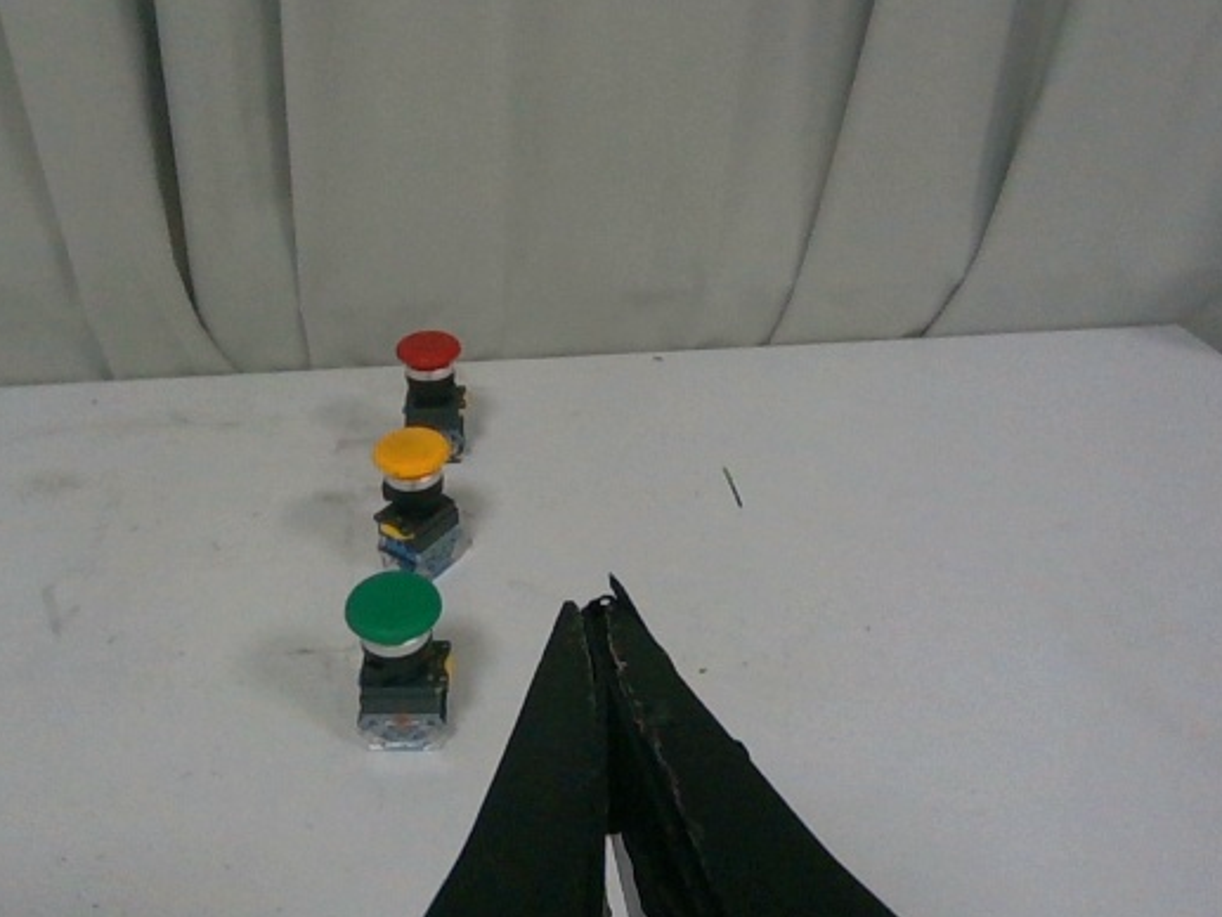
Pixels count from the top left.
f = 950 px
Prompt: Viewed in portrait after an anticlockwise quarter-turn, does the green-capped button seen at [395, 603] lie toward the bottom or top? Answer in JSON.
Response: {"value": "bottom"}

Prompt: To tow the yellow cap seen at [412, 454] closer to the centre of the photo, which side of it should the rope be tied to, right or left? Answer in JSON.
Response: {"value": "right"}

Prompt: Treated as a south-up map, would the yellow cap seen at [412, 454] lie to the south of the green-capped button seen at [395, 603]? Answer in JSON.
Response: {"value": "yes"}

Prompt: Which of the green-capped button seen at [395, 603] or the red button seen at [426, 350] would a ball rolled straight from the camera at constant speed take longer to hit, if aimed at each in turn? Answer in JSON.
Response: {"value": "the red button"}

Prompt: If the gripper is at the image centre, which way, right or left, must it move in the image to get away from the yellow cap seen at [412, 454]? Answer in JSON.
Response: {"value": "right"}

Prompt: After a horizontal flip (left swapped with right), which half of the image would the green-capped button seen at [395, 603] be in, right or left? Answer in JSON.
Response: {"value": "right"}

